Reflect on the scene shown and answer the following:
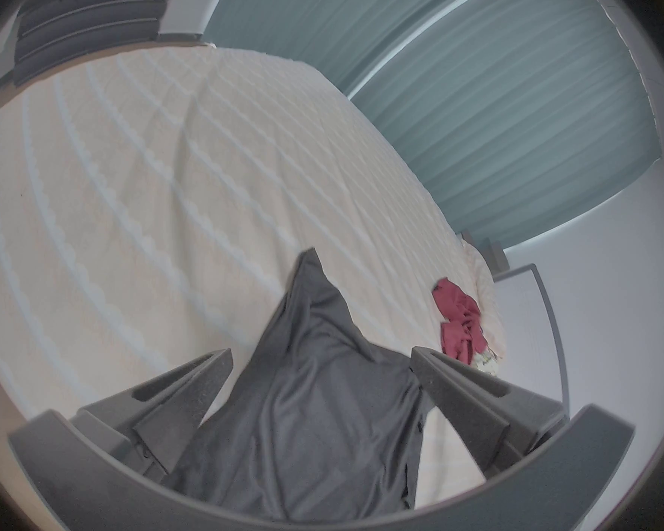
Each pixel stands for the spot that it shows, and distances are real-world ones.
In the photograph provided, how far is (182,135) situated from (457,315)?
0.794 meters

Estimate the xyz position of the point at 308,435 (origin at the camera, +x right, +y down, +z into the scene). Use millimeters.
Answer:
(-26, 216, 199)

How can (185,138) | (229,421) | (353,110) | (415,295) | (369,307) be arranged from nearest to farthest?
(229,421), (185,138), (369,307), (415,295), (353,110)

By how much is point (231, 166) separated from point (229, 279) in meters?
0.183

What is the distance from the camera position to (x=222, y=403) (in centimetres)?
15.7

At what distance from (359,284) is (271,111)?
453mm

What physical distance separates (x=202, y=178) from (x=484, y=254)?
1.998 meters

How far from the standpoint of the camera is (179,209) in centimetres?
18.9

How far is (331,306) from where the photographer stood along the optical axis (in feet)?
0.902

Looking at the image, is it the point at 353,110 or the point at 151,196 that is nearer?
the point at 151,196

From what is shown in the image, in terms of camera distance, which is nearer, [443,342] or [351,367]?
[351,367]

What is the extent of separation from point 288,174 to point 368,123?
84.4 cm

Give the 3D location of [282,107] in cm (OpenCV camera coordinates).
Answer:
(-12.6, -42.1, 41.5)

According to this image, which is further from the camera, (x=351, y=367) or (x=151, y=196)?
(x=351, y=367)

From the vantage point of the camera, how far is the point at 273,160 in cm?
32.4

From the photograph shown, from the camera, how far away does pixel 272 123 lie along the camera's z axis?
0.363 meters

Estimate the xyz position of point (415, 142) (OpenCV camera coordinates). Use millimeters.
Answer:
(610, -862, 1180)

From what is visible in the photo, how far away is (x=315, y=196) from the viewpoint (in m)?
0.365

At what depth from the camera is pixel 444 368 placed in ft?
0.228

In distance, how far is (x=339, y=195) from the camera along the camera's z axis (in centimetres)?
42.2

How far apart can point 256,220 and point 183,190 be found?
0.354 feet

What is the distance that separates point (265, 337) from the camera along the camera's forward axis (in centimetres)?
20.9

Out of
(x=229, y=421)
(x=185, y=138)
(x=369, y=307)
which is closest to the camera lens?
(x=229, y=421)
